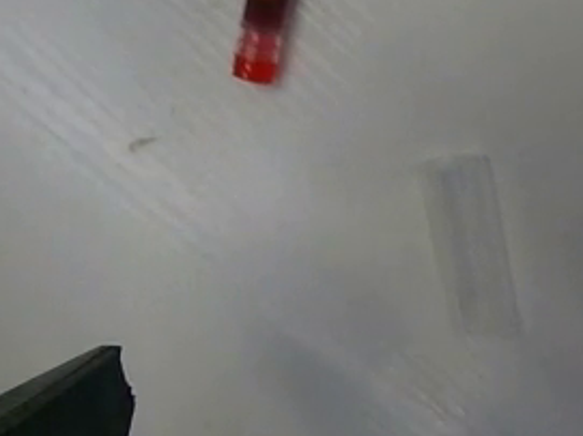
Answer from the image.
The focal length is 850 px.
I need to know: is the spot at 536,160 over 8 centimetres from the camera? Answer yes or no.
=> yes
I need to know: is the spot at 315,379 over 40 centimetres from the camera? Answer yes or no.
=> no
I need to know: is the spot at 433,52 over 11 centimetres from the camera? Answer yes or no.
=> yes
